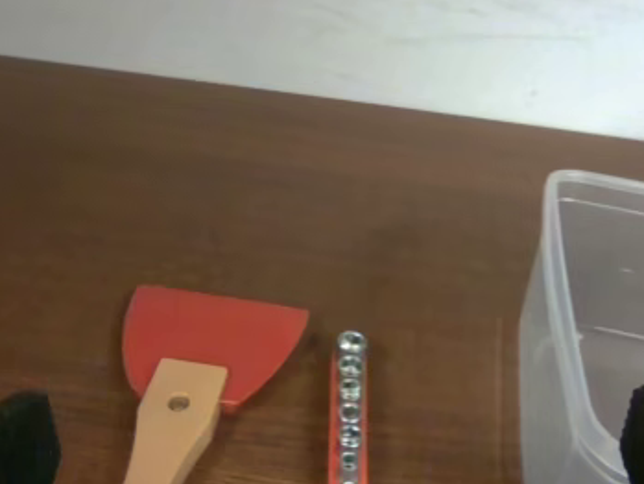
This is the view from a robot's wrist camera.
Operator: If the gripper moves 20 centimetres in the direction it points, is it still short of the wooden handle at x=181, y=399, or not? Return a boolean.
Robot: False
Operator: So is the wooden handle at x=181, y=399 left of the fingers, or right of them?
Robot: Left
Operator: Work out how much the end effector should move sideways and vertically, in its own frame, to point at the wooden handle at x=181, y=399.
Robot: 7.5 centimetres left and 12.9 centimetres down
